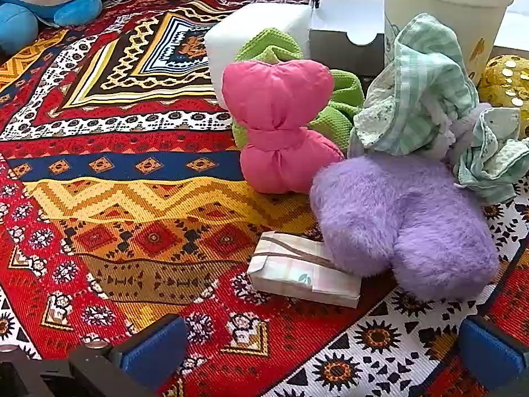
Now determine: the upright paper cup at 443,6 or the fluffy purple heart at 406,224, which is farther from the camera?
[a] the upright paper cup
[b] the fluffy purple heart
a
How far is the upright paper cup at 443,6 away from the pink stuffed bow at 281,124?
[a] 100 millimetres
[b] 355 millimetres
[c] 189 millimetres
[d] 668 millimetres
a
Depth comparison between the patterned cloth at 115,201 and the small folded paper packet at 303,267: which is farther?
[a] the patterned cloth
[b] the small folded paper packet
a
